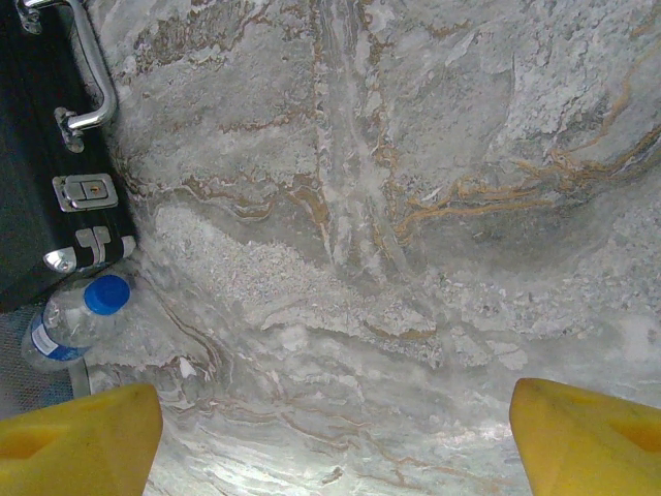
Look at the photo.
Please tell me the depth of the spot at (66, 281) as seen from the camera. Approximately 32.0 cm.
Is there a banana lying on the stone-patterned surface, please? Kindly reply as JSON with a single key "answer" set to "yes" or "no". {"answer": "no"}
Which of these is closer to the viewer: the spot at (286, 468) or the spot at (192, 19)? The spot at (192, 19).
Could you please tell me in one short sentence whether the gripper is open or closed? The gripper is open.
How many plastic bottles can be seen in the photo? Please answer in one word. One
what is distance between the blue-cap bottle at (67, 321) and the spot at (534, 69) Approximately 36.8 cm.
Do you think the blue-cap bottle at (67, 321) or the black case at (31, 155) is closer to the camera? The black case.
